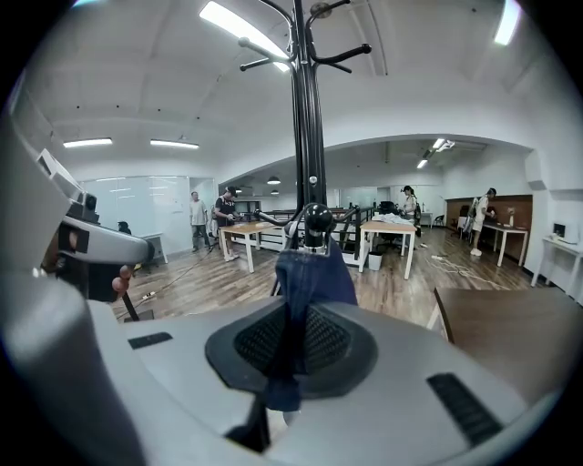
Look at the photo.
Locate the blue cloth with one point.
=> x=311, y=273
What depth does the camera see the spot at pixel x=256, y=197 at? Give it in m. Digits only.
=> 4.81
